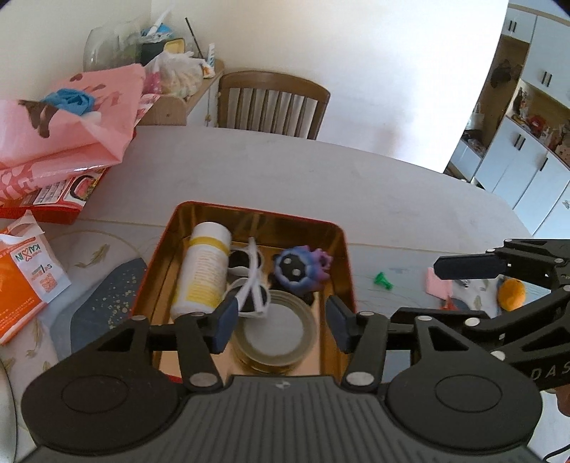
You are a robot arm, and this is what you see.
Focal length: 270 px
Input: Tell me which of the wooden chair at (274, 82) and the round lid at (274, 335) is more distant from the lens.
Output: wooden chair
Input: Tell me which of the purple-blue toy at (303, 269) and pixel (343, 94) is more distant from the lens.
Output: pixel (343, 94)
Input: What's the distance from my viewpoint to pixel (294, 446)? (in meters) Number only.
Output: 0.039
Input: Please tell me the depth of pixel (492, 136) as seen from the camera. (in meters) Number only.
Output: 2.172
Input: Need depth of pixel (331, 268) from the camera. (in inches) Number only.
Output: 11.5
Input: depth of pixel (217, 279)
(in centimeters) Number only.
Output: 23.1
